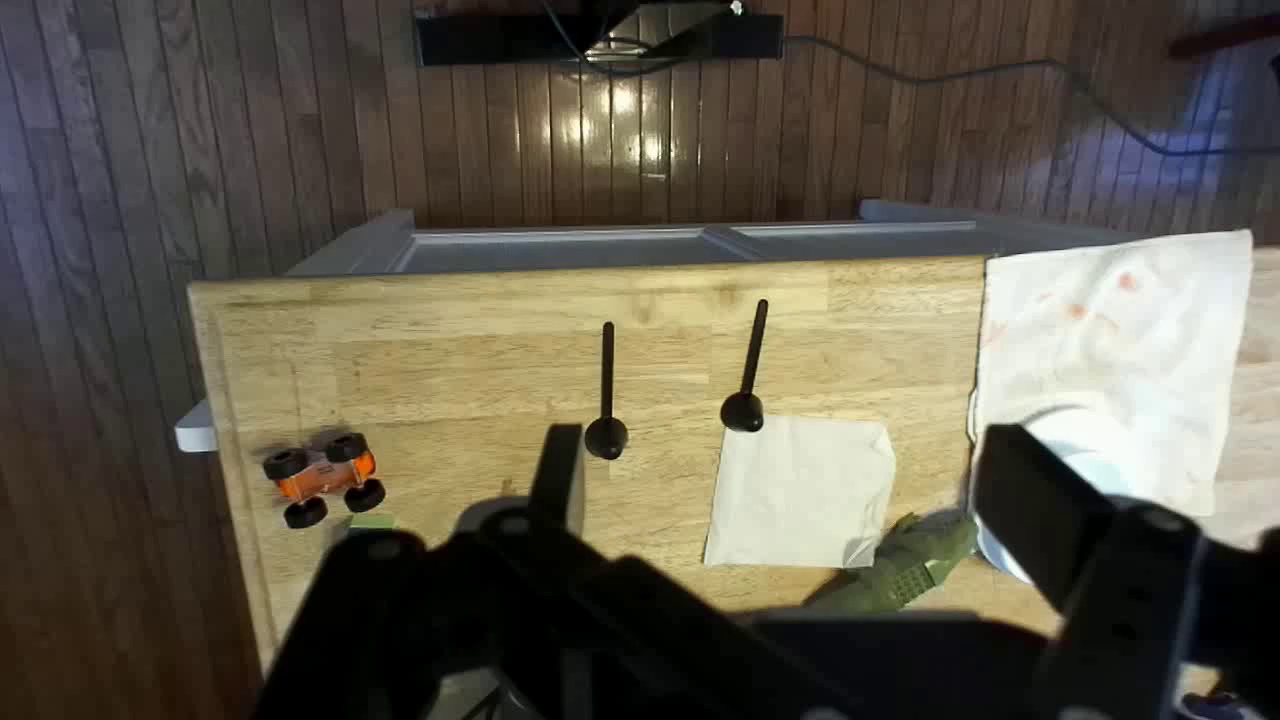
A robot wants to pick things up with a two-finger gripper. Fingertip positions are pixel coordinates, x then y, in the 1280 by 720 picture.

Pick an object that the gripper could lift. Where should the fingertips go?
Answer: [[579, 446], [638, 423]]

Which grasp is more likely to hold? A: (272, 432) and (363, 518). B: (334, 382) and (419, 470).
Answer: A

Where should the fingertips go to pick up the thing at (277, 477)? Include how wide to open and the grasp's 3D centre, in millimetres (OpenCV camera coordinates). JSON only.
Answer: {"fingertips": [[316, 426], [343, 513]], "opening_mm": 71, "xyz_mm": [-225, 78, 530]}

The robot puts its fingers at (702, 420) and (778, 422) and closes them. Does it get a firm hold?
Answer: Yes

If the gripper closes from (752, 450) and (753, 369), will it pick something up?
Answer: Yes

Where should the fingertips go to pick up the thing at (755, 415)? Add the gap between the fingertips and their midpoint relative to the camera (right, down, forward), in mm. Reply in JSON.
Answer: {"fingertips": [[717, 433], [767, 390]], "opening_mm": 53, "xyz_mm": [82, 40, 597]}

